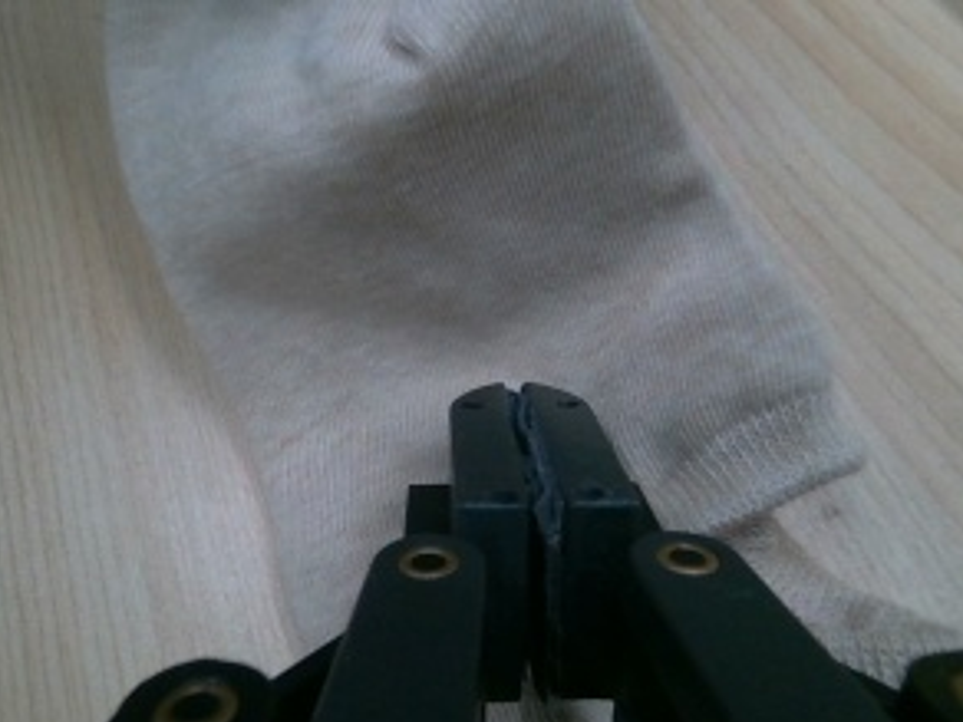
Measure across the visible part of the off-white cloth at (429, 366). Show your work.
True span ≈ 8.6 cm
Opposite edges: (244, 436), (756, 244)
Span in the image = √((756 − 244)² + (436 − 244)²) = 547 px
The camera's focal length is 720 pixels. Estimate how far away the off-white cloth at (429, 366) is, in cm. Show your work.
Distance = focal length × true span / span in the image = 720 × 8.6 / 547 = 11.3 cm
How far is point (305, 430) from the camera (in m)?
0.11
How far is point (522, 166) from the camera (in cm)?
11.8
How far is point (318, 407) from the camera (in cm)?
11.0
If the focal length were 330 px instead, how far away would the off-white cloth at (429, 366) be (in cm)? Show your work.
Distance = focal length × true span / span in the image = 330 × 8.6 / 547 = 5.2 cm
